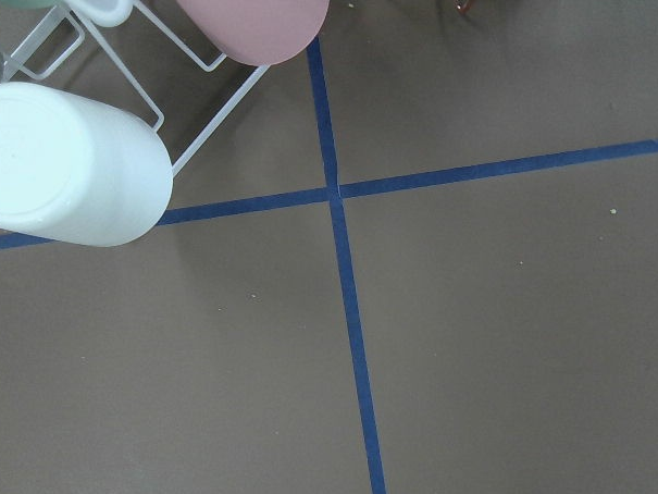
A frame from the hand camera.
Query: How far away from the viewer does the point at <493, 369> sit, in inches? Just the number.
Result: 14.3
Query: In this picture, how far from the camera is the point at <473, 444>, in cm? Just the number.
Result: 36.3
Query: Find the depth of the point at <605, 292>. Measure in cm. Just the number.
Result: 36.3
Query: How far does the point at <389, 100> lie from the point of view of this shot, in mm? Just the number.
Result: 357
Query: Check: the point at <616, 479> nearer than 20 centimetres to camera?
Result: No
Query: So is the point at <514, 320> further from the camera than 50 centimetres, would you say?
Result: No
